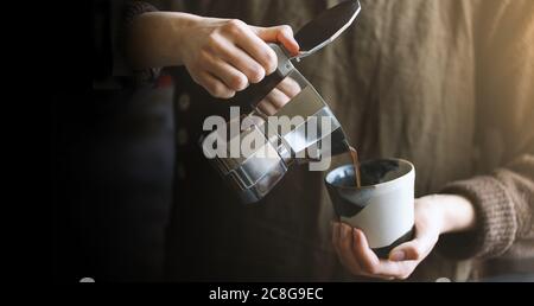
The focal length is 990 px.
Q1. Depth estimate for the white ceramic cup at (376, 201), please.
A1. 92.3 centimetres

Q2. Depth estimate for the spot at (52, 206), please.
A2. 100.2 centimetres

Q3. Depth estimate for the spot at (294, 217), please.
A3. 98.7 centimetres

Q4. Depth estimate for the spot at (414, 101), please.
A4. 97.4 centimetres

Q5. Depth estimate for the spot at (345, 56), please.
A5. 95.9 centimetres

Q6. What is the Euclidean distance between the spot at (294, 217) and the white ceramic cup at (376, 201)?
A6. 10.0 centimetres

